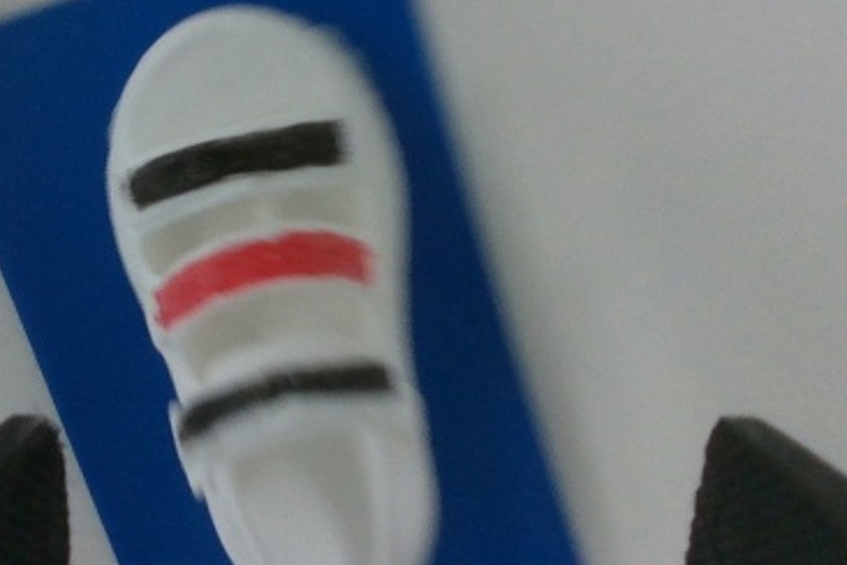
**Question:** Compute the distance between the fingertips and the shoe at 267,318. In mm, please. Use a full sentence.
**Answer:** Measured at the fingertips, my distance to the shoe at 267,318 is 76 millimeters.

